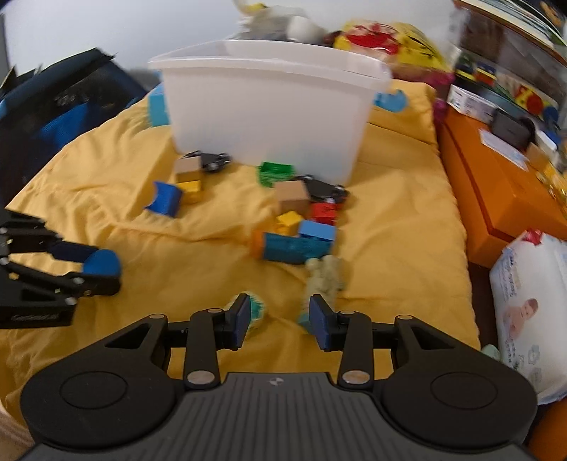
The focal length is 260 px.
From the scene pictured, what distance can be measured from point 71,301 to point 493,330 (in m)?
0.35

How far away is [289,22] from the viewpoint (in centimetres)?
51.5

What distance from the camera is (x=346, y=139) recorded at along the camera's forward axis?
245 mm

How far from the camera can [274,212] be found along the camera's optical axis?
0.845ft

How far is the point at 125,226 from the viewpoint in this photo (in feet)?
0.76

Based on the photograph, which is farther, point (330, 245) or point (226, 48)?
point (226, 48)

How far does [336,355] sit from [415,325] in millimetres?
101

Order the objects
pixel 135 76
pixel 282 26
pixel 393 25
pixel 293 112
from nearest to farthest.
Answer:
pixel 293 112
pixel 393 25
pixel 282 26
pixel 135 76

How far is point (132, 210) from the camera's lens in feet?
0.81

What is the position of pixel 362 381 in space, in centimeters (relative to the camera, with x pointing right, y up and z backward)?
(2.0, -3.4, -5.5)

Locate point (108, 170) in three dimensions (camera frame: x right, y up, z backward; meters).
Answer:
(-0.232, 0.092, -0.295)

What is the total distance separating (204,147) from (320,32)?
51.0 centimetres

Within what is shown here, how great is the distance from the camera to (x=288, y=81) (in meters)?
0.21

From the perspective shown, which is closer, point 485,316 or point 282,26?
point 485,316

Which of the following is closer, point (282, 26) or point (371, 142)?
point (371, 142)

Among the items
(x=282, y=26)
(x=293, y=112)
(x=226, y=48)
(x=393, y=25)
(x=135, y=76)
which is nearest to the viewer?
(x=293, y=112)

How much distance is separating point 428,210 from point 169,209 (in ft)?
0.91

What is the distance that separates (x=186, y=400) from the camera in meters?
0.05

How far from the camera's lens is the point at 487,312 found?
0.661 feet

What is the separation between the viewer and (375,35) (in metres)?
0.38

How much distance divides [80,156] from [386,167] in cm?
45.8

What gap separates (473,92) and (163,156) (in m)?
0.56

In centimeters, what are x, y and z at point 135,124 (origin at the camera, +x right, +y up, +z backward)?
(-24.9, 19.7, -37.8)
